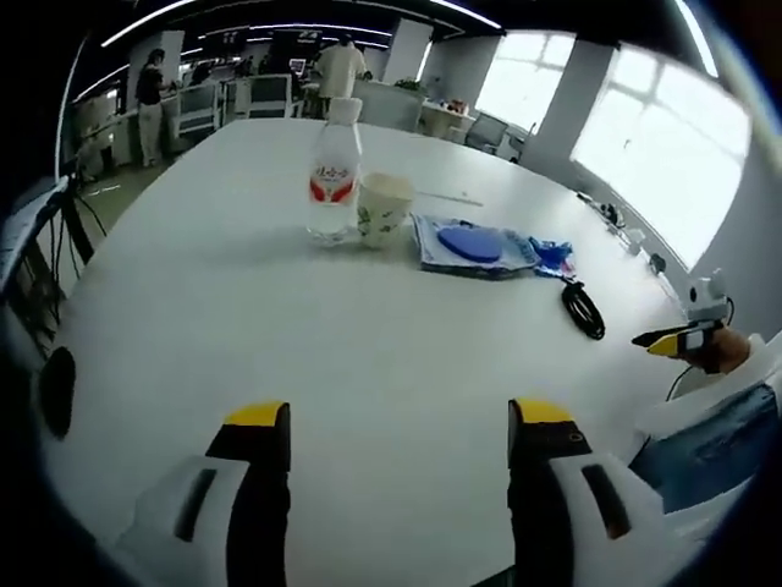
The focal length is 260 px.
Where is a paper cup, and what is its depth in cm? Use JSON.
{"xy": [386, 196], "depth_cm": 26.7}
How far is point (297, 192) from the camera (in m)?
0.380
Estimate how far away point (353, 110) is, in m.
0.203
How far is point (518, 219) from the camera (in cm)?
54.3
